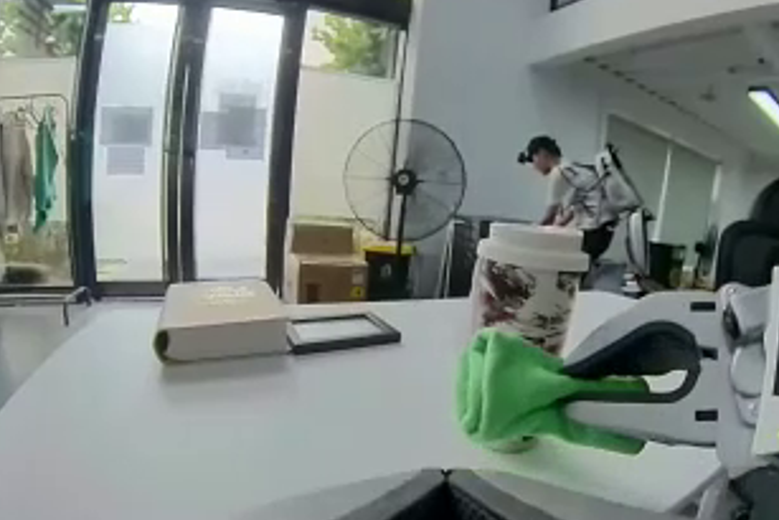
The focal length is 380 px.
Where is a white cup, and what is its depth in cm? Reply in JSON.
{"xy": [529, 270], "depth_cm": 27.3}
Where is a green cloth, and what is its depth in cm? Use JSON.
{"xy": [511, 384], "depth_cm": 23.5}
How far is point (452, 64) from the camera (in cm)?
306.2
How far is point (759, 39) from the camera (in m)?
2.071
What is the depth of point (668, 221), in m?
5.040
